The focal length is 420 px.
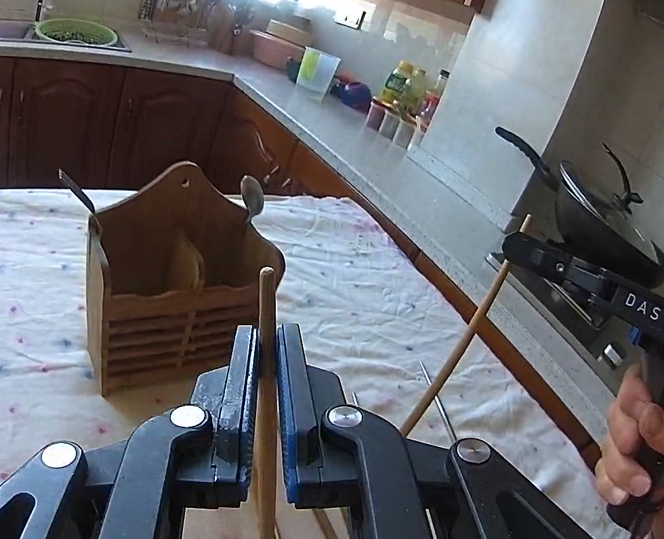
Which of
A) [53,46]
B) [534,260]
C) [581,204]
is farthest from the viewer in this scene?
[53,46]

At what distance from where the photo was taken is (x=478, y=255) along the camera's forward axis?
74.2 cm

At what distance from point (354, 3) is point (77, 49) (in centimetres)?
118.4

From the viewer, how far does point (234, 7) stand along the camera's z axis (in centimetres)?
143.0

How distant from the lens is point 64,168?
1.13 metres

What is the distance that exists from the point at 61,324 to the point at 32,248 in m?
0.12

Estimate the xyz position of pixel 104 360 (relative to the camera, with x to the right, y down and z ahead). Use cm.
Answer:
(-17.1, 7.4, 28.1)

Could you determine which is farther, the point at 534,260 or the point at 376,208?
the point at 376,208

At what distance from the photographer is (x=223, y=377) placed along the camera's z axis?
0.10 meters

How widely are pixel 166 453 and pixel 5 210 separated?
0.51 metres

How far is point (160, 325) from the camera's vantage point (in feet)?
0.95

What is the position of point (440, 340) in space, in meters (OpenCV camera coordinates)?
(0.155, 0.102, 0.576)

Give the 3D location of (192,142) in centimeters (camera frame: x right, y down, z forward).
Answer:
(-47.6, -43.7, 133.5)

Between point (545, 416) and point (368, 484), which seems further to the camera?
point (545, 416)

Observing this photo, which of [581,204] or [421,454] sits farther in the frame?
[581,204]

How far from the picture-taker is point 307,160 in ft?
3.19

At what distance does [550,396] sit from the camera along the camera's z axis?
54.3cm

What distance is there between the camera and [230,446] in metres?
0.08

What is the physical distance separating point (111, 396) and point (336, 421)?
301 millimetres

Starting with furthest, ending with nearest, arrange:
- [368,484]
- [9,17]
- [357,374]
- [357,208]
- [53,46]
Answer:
[9,17]
[53,46]
[357,208]
[357,374]
[368,484]

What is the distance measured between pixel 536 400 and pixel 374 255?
35.8 centimetres

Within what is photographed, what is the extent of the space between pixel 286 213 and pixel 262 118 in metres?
0.57

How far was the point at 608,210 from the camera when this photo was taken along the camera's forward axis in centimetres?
71.9
